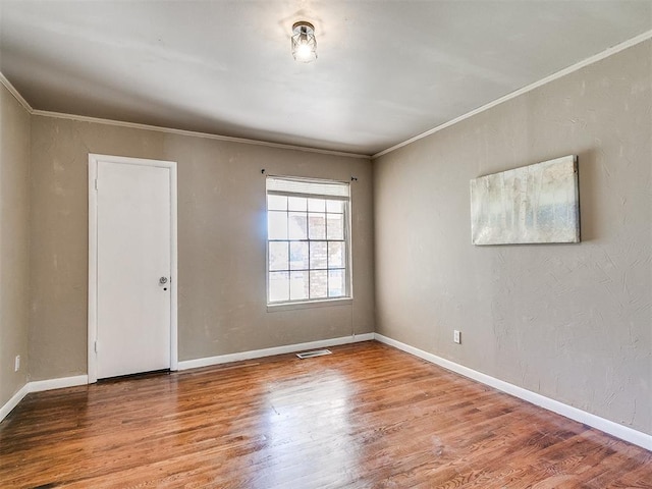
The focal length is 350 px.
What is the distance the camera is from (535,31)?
83.0 inches

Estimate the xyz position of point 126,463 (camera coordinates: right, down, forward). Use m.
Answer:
(-1.20, 1.32, 2.09)

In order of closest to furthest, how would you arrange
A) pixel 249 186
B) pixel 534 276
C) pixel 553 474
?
pixel 553 474, pixel 534 276, pixel 249 186

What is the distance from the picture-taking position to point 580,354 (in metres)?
2.54

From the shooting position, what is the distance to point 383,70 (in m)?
2.56

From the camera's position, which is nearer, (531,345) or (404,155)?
(531,345)

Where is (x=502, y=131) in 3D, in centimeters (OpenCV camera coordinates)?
(158, -100, 310)

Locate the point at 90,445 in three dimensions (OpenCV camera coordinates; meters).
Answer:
(-1.55, 1.33, 2.29)

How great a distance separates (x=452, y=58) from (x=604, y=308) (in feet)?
6.62

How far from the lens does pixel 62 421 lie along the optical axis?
2615 mm

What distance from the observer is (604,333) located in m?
2.40

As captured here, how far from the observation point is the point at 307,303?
4473mm

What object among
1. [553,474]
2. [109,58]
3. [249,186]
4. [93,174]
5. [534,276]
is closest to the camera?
[553,474]

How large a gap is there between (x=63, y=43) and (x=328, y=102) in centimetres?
190

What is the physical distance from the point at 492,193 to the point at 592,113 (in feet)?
2.94

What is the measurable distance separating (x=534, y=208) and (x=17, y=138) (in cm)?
430

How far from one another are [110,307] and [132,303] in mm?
198

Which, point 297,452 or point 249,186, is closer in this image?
point 297,452

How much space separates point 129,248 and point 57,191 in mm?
811

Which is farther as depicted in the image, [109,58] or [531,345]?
[531,345]

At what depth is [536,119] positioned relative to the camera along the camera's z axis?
2.83 metres

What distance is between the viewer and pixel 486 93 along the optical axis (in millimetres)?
2965

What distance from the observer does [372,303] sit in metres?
4.92
